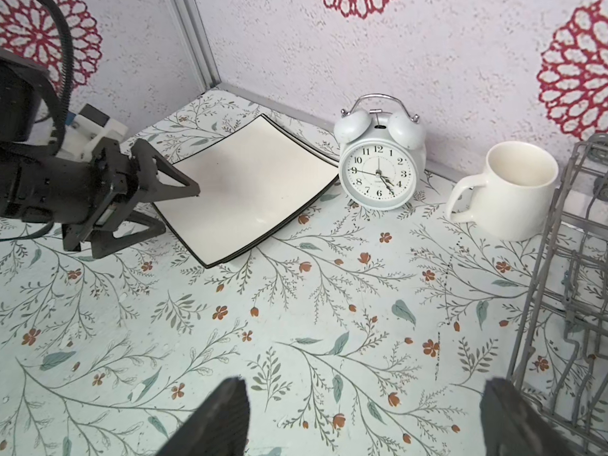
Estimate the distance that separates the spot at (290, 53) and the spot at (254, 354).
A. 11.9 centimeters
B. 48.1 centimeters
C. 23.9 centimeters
B
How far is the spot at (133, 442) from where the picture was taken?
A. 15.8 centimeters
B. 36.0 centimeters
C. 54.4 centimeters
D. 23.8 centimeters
B
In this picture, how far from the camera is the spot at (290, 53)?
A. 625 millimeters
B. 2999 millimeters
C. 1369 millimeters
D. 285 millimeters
A
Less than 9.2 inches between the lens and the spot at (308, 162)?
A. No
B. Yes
A
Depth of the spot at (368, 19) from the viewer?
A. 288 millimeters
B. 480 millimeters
B
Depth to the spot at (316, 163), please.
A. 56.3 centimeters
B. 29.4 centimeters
A
